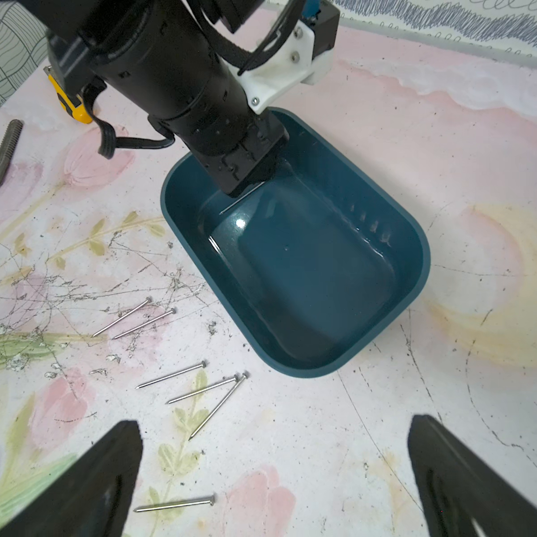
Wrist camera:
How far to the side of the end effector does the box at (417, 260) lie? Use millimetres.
right by 120 mm

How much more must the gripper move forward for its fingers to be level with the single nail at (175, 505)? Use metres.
0.084 m

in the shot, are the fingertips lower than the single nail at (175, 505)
no

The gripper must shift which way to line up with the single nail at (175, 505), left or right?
left

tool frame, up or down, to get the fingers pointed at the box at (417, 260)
down

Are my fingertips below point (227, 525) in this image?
no

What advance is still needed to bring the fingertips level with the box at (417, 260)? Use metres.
0.163 m

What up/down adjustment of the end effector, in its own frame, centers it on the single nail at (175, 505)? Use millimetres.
down by 207 mm

